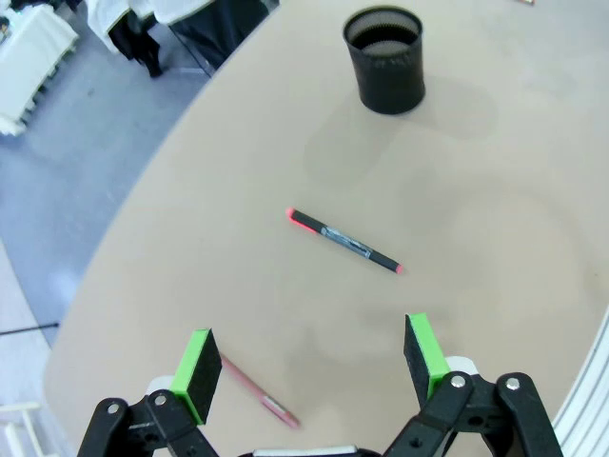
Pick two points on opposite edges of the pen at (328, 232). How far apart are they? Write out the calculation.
Actual span ≈ 13.7 cm
Edge pixels: (287, 212), (402, 269)
Apparent span = √((402 - 287)² + (269 - 212)²) = 128 px
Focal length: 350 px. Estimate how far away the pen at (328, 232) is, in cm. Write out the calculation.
Distance = focal length × actual span / apparent span = 350 × 13.7 / 128 = 37.5 cm
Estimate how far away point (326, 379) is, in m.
0.323
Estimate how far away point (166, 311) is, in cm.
39.8
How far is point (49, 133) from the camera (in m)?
2.416
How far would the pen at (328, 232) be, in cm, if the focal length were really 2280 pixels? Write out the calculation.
Distance = focal length × actual span / apparent span = 2280 × 13.7 / 128 = 244.0 cm
